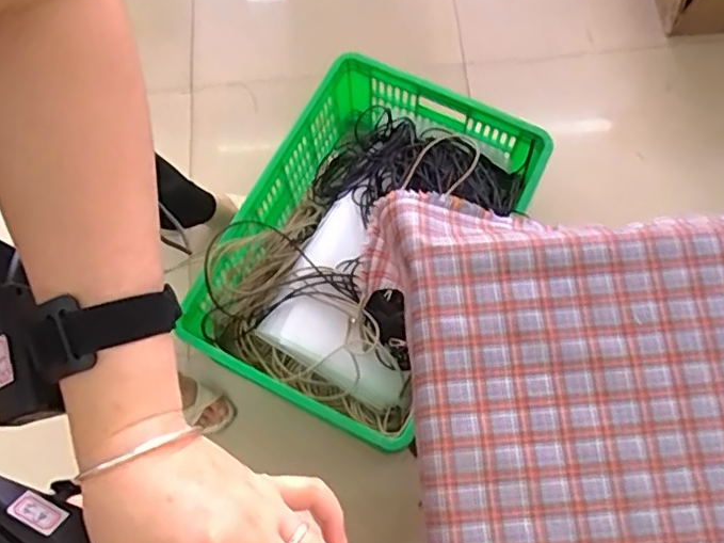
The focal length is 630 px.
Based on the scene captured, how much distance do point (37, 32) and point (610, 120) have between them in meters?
1.362

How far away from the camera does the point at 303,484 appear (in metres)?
0.313

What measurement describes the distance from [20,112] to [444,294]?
0.254 meters

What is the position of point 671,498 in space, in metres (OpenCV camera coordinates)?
(0.178, 0.131, 0.363)

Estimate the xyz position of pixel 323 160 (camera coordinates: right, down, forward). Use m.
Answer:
(-0.082, -0.234, 1.333)

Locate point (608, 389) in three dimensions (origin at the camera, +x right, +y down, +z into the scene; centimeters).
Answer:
(14.9, 7.2, 38.2)

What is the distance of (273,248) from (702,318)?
85.1 cm

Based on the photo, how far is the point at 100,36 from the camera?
11.21 inches

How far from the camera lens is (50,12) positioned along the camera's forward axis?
0.900 ft

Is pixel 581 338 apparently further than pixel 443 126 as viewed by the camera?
No

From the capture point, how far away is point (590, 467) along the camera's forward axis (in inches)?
14.44

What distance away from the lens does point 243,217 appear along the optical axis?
1106mm

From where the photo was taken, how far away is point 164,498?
0.864 feet

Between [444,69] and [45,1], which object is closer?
[45,1]

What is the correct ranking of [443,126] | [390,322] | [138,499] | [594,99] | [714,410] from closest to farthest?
[138,499]
[714,410]
[390,322]
[443,126]
[594,99]

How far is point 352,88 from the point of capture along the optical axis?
1.304 m

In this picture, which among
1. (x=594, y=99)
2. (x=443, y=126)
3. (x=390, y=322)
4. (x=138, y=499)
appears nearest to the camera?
(x=138, y=499)

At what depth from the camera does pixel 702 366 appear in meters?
0.388

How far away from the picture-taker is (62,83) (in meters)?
0.283

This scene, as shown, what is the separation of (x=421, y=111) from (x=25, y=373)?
1.050 m

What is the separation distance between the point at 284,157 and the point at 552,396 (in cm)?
84.9

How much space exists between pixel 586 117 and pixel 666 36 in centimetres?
24.0

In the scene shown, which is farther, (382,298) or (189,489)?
(382,298)
